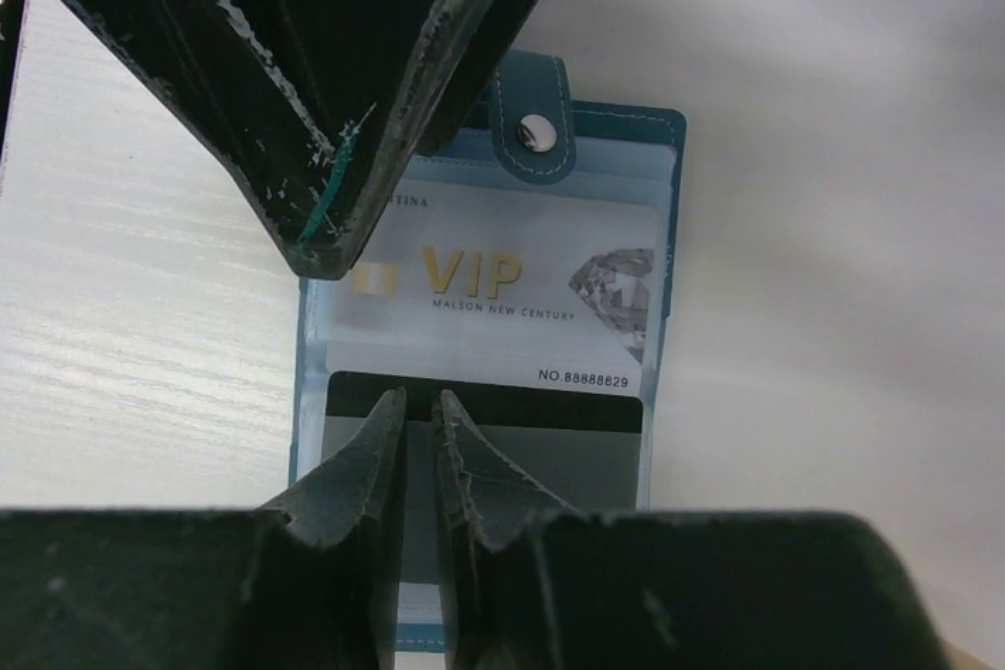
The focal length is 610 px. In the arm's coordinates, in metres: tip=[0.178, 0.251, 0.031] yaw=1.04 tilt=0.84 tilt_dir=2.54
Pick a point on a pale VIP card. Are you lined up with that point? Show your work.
Pale VIP card: at (496, 293)
Where the gripper would land if lowered vertically: (413, 391)
Error right in the image ~ 0.023 m
Error up in the image ~ 0.026 m
Image right, in the arm's axes = (cos(yaw), sin(yaw)) = (cos(1.04), sin(1.04)) = (0.506, 0.862)
Image up, in the arm's axes = (-sin(yaw), cos(yaw)) = (-0.862, 0.506)
Move = error right * image right + error up * image up = 0.023 * (0.506, 0.862) + 0.026 * (-0.862, 0.506) = (-0.011, 0.033) m
New position = tip + move = (0.178, 0.251) + (-0.011, 0.033) = (0.167, 0.284) m
Distance to move = sqrt((-0.011)**2 + 0.033**2) = 0.035 m
Lined up (within 0.02 m)? 0.035 >= 0.02, so no
